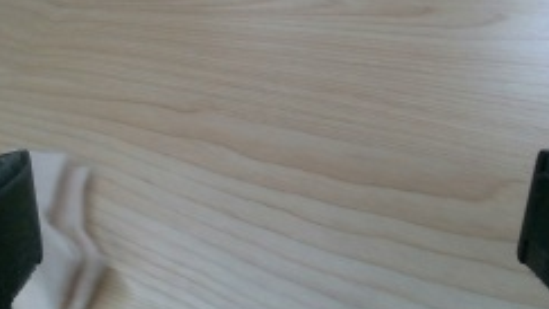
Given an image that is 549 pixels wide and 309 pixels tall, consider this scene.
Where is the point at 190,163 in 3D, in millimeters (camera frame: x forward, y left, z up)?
(209, 36, -4)

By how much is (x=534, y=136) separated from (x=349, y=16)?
10.9cm

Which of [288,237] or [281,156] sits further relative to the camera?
[281,156]

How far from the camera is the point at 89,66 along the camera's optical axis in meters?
0.267

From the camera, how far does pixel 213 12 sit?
0.280 meters

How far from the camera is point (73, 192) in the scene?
20.4cm

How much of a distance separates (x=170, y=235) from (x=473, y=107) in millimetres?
132

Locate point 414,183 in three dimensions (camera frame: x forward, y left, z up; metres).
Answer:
(0.186, -0.051, -0.011)

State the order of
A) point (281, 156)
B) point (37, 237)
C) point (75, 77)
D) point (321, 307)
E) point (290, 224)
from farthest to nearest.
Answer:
1. point (75, 77)
2. point (281, 156)
3. point (290, 224)
4. point (321, 307)
5. point (37, 237)

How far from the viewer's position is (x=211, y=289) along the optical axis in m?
0.171

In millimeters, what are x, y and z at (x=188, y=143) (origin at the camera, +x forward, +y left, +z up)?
(217, 39, 5)

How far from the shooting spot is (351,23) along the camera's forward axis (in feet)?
0.830

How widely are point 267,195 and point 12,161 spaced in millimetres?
121

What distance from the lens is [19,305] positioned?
174mm

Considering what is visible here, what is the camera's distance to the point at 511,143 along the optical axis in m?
0.191

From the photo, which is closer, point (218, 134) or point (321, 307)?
point (321, 307)

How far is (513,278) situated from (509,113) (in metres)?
0.071

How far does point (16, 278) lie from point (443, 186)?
0.487 feet

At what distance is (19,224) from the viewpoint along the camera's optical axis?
79mm

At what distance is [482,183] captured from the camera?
18.2 centimetres

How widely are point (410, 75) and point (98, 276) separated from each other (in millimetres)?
156

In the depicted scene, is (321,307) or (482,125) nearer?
(321,307)

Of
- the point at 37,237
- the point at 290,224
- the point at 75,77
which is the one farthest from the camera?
the point at 75,77
